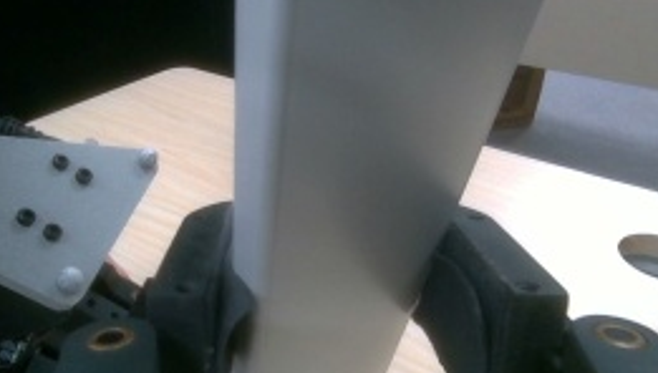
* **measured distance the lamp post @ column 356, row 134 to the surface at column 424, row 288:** 45mm
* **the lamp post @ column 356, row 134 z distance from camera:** 65mm
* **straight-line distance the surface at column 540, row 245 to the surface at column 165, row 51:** 1089mm
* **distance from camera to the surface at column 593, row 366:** 63mm
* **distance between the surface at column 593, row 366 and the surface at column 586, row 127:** 2107mm
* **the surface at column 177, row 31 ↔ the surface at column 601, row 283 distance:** 1155mm
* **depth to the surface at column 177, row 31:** 1282mm
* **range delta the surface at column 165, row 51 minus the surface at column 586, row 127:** -714mm
